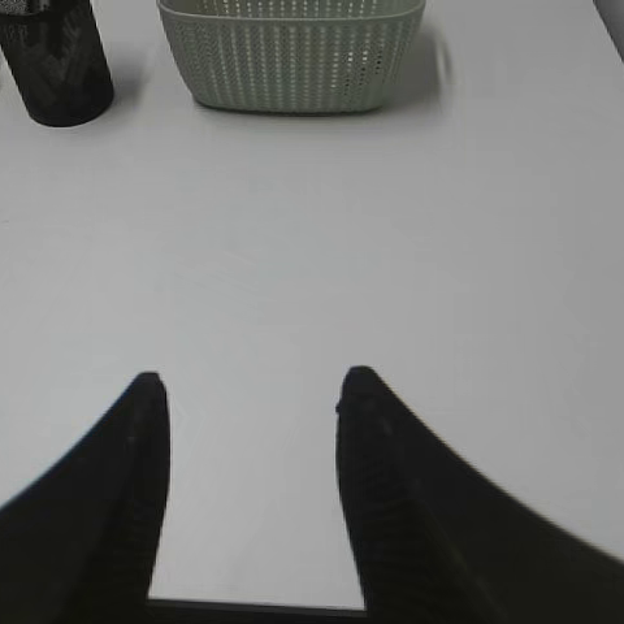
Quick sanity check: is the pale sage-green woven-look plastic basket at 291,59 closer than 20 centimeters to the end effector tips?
nope
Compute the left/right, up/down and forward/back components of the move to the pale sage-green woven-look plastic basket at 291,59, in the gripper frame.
right 3.3 centimeters, up 3.3 centimeters, forward 37.9 centimeters
